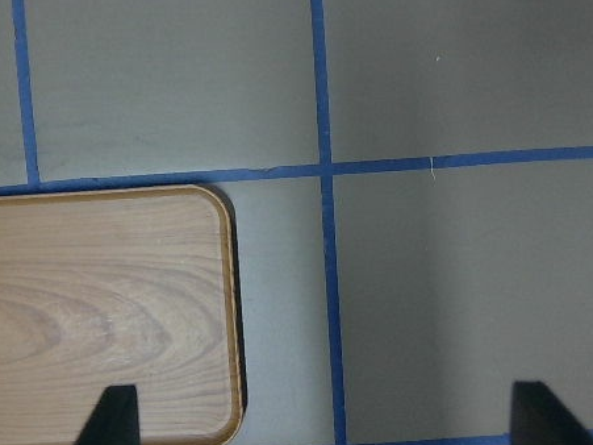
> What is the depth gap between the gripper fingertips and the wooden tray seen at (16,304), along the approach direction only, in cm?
34.5 cm
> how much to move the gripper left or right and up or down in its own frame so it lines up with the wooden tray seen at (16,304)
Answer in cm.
22.9 cm to the left, 8.6 cm down
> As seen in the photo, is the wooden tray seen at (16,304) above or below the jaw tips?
above
